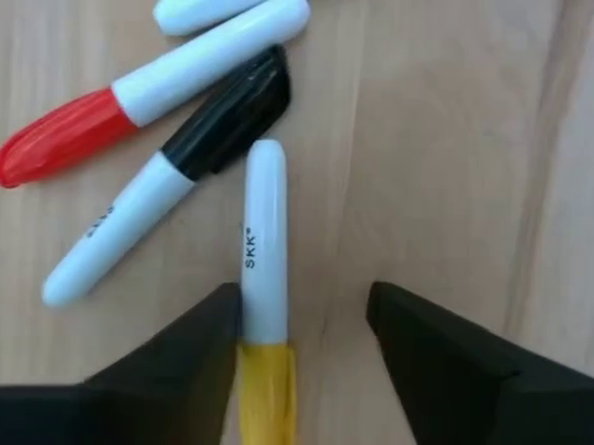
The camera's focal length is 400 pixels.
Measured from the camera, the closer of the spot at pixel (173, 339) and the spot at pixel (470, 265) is the spot at pixel (173, 339).
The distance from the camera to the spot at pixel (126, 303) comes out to 9.1 centimetres.
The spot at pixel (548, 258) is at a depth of 9.4 centimetres.
